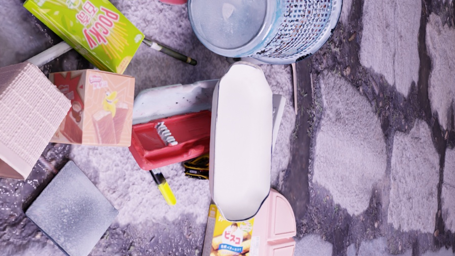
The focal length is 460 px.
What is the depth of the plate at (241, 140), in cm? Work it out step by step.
Edges: (244, 61), (238, 220)
True span ≈ 26.8 cm
Span in pixels = √((244 - 238)² + (220 - 61)²) = 159 px
Distance from the camera = focal length × true span / span in pixels = 460 × 26.8 / 159 = 77.5 cm
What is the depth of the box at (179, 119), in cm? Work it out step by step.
Edges: (172, 84), (172, 164)
True span ≈ 12.8 cm
Span in pixels = 164 - 84 = 80 px
Distance from the camera = focal length × true span / span in pixels = 460 × 12.8 / 80 = 73.6 cm
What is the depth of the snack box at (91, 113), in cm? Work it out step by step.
Edges: (48, 79), (134, 79)
True span ≈ 11.4 cm
Span in pixels = 134 - 48 = 86 px
Distance from the camera = focal length × true span / span in pixels = 460 × 11.4 / 86 = 61.0 cm
